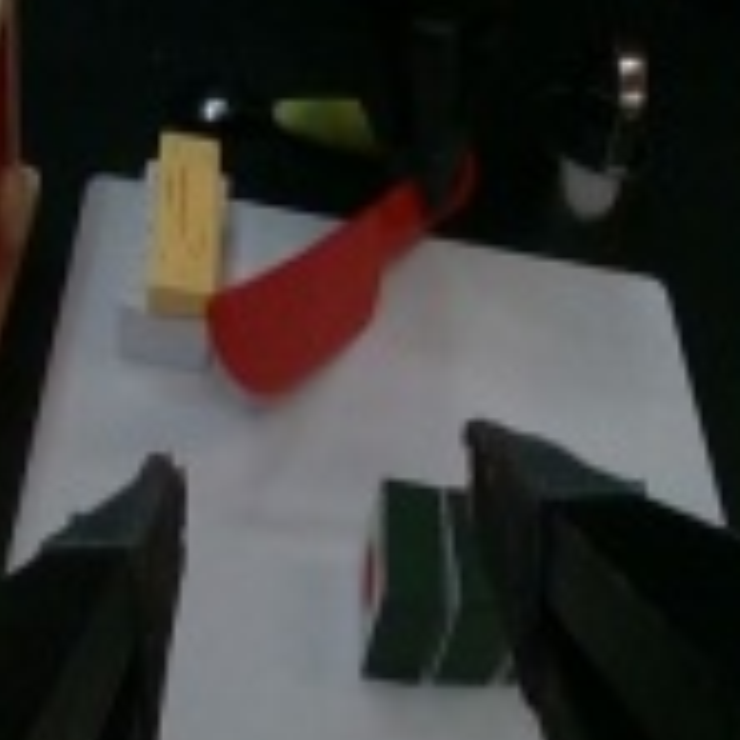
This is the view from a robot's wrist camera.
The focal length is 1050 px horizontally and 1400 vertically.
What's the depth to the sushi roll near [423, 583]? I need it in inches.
Approx. 13.7 inches.
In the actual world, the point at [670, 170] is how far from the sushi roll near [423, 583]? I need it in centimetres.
Approx. 30.6 centimetres.
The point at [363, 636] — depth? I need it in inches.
Approx. 14.8 inches.
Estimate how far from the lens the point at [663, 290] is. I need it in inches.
Approx. 20.4 inches.
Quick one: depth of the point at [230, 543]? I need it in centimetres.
Approx. 39.0 centimetres.
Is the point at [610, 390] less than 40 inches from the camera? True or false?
True.
